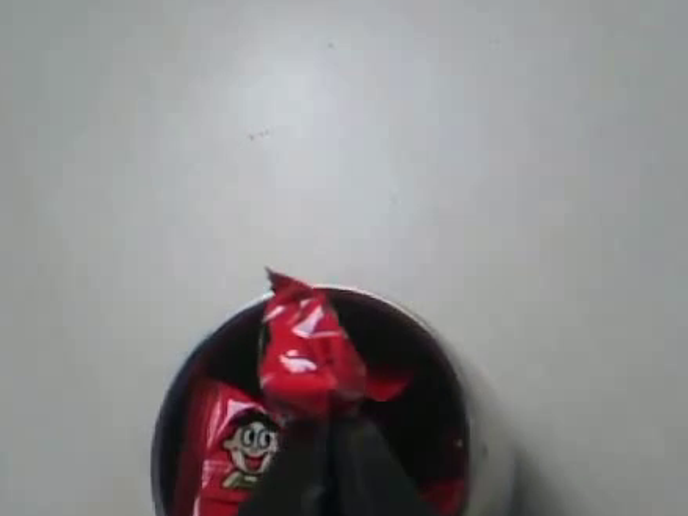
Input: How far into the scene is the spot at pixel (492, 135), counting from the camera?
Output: approx. 25.0 centimeters
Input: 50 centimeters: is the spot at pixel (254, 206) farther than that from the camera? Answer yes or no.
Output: no
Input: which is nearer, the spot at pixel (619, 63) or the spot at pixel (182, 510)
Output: the spot at pixel (182, 510)
